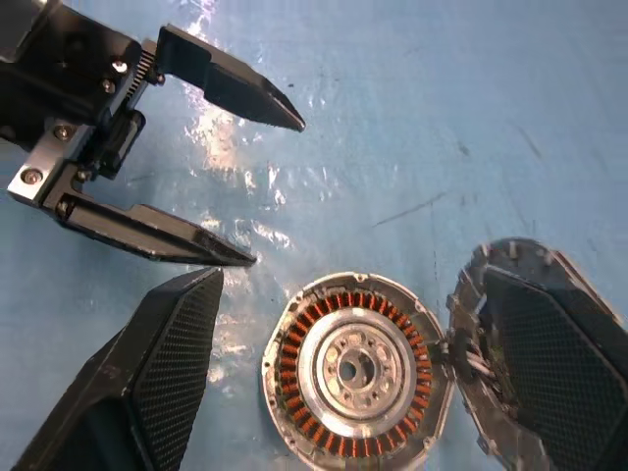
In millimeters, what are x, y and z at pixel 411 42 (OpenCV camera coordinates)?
(84, -160, 316)

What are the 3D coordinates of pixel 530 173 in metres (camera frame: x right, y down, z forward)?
(0.169, -0.049, 0.295)

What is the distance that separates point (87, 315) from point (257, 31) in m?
0.227

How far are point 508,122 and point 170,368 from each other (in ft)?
1.057

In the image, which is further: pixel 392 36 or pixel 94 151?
pixel 392 36

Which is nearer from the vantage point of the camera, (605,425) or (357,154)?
(605,425)

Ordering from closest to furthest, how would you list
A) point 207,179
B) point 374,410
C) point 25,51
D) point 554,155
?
point 25,51, point 374,410, point 207,179, point 554,155

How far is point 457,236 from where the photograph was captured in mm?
264

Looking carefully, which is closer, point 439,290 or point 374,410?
point 374,410

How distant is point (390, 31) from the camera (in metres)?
0.316

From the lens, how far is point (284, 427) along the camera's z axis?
0.596 feet

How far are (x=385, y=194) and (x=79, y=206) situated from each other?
18.3cm

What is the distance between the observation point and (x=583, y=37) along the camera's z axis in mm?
359

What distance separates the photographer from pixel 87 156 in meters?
0.156

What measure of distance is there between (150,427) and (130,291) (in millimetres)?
161

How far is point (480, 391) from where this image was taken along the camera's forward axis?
0.180 m

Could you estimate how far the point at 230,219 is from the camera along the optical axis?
236 mm

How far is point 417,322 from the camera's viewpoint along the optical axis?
21.4 centimetres

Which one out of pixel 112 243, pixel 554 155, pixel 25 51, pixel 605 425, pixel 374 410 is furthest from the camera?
pixel 554 155

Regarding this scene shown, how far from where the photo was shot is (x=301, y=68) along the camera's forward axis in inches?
11.18

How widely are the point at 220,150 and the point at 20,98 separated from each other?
0.407 ft

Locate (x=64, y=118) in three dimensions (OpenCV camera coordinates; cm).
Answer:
(-8.8, -4.3, 13.7)

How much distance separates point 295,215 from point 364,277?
0.212 ft
